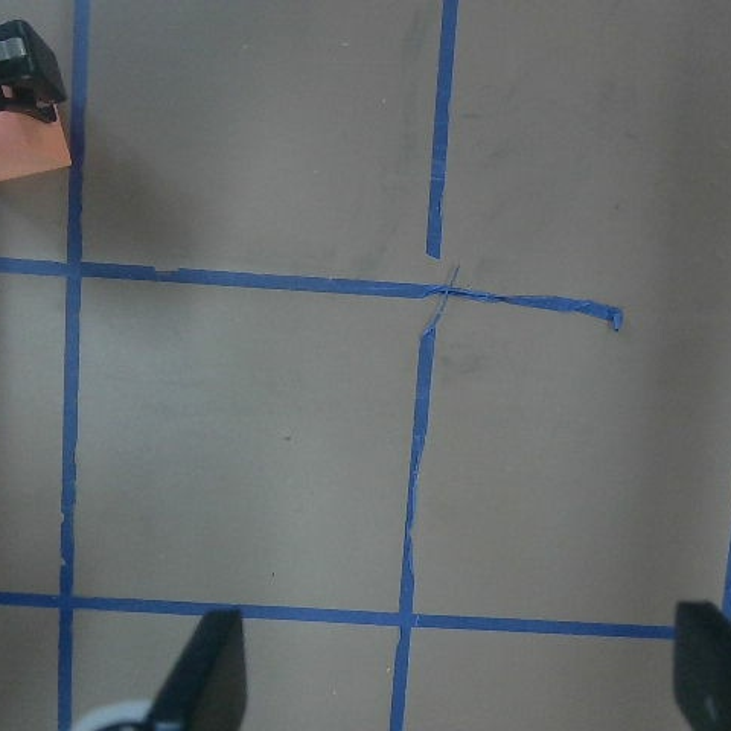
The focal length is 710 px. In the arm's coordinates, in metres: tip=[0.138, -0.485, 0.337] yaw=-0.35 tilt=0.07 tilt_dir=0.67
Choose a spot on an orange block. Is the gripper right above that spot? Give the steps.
Orange block: pixel (8, 145)
Going straight down, the gripper lands at: (406, 428)
Error right in the image: about -0.232 m
Error up in the image: about 0.184 m
Image right, in the arm's axes = (cos(yaw), sin(yaw)) = (cos(-0.35), sin(-0.35)) = (0.939, -0.343)
Image up, in the arm's axes = (-sin(yaw), cos(yaw)) = (0.343, 0.939)
Move = error right * image right + error up * image up = -0.232 * (0.939, -0.343) + 0.184 * (0.343, 0.939) = (-0.155, 0.252) m
Target = tip + move = (0.138, -0.485) + (-0.155, 0.252) = (-0.017, -0.233) m
Length of the move = sqrt((-0.155)^2 + 0.252^2) = 0.296 m
Lined up (within 0.02 m)? 0.296 >= 0.02, so no
